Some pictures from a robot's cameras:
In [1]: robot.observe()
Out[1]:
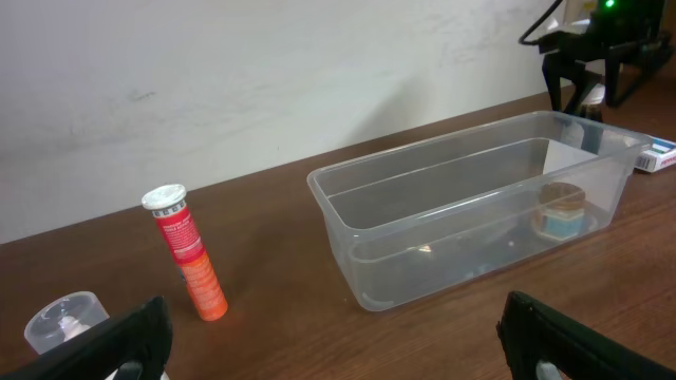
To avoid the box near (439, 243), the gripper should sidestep left.
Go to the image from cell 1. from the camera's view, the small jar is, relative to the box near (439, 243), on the right.
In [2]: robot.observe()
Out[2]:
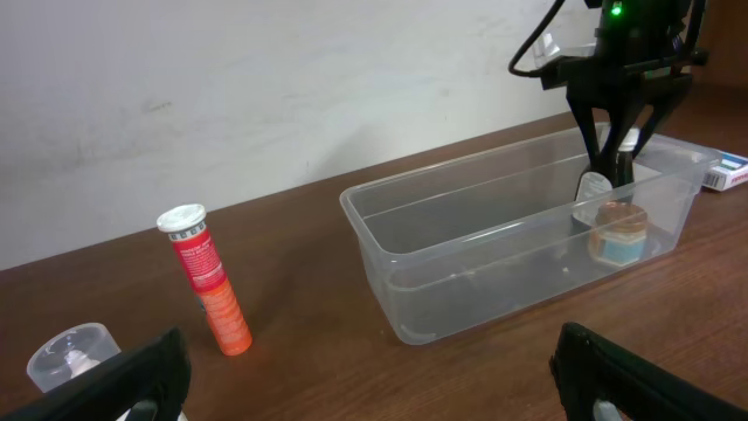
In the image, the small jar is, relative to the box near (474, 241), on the right.
